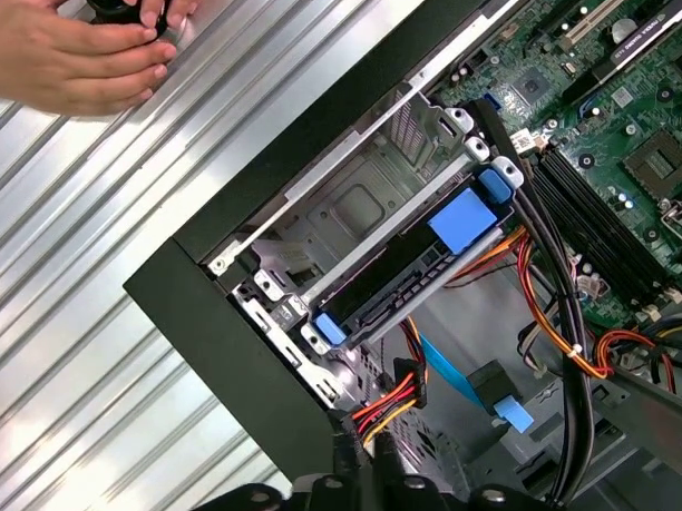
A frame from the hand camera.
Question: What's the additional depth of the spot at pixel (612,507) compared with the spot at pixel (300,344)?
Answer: 3.8 centimeters

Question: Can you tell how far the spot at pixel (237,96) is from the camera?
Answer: 37.9 centimeters

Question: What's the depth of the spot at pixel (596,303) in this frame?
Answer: 34.1 centimeters

